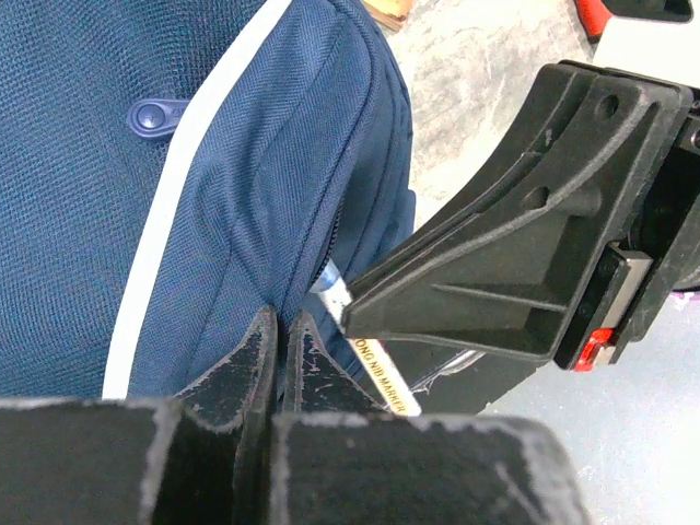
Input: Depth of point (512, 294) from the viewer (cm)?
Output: About 17.7 centimeters.
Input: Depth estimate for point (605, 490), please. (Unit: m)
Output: 0.477 meters.
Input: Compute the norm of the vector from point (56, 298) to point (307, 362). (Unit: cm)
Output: About 15.6 centimeters.
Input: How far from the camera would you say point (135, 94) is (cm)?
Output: It's roughly 19.7 centimeters from the lens.
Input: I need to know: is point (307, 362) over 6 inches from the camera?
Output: No.
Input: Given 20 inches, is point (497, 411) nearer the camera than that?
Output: Yes.
